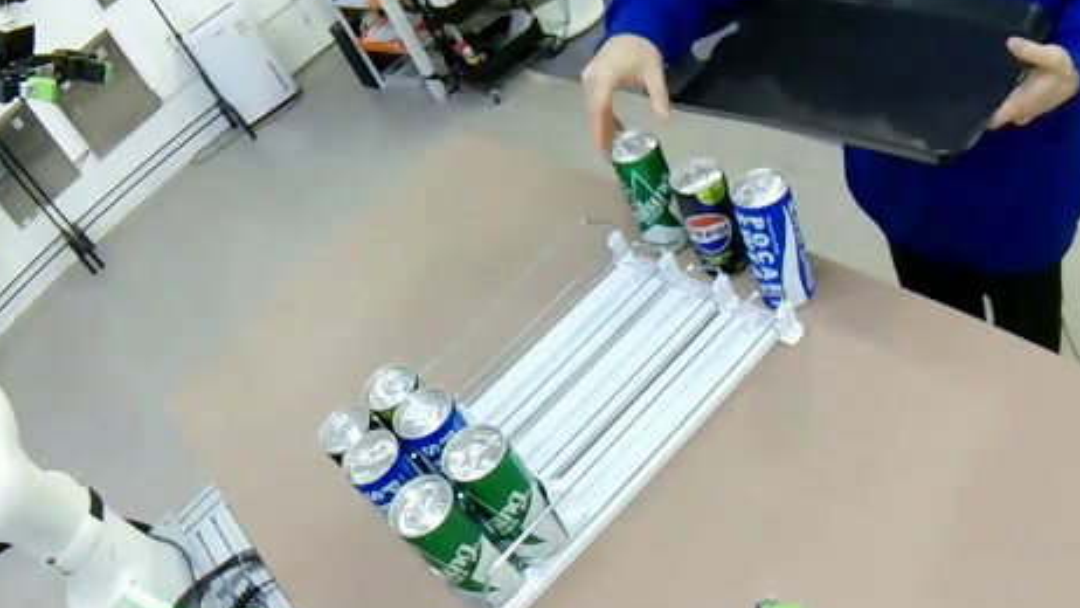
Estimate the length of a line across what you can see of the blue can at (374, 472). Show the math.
Physical span ≈ 4.8 cm
Opposite edges: (358, 489), (401, 446)
Apparent span = √((401 - 358)² + (489 - 446)²) = 61 px
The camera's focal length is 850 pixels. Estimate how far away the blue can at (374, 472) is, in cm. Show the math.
Depth = focal length × physical span / apparent span = 850 × 4.8 / 61 = 66.9 cm
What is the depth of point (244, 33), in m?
3.76
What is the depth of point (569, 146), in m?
2.75
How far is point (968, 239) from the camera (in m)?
0.93
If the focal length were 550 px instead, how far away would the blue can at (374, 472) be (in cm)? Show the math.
Depth = focal length × physical span / apparent span = 550 × 4.8 / 61 = 43.3 cm
